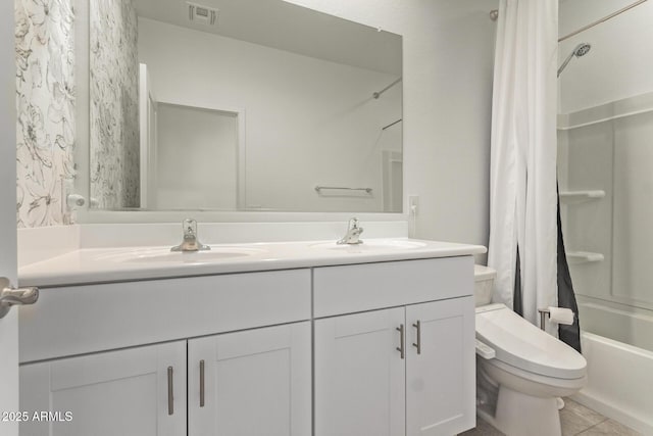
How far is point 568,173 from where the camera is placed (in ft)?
7.24

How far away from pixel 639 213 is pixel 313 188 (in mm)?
1965

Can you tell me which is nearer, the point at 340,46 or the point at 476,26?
the point at 340,46

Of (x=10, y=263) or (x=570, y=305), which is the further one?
(x=570, y=305)

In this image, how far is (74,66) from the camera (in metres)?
1.12

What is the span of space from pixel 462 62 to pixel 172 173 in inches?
68.5

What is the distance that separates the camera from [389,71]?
1.65 m

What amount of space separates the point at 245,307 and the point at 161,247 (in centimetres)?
56

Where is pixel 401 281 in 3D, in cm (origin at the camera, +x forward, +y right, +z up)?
(109, 26, -22)

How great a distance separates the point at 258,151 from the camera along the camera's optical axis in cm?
140

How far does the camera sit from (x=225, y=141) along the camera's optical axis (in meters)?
1.34

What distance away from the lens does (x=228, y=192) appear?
1.34 m

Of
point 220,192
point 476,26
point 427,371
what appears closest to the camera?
point 427,371

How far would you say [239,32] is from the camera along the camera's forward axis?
135 centimetres

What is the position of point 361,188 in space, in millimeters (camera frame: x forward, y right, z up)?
(1609, 182, 153)

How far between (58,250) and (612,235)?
9.29 ft

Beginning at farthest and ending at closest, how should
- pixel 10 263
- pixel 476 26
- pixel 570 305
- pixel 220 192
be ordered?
1. pixel 476 26
2. pixel 570 305
3. pixel 220 192
4. pixel 10 263

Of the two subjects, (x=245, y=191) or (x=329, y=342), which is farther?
(x=245, y=191)

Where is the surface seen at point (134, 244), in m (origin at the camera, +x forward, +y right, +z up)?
(1.18, -0.73, -0.10)

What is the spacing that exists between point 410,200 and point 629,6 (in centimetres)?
164

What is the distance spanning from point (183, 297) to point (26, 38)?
78cm

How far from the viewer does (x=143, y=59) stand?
1231 millimetres

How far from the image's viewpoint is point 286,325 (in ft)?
2.98
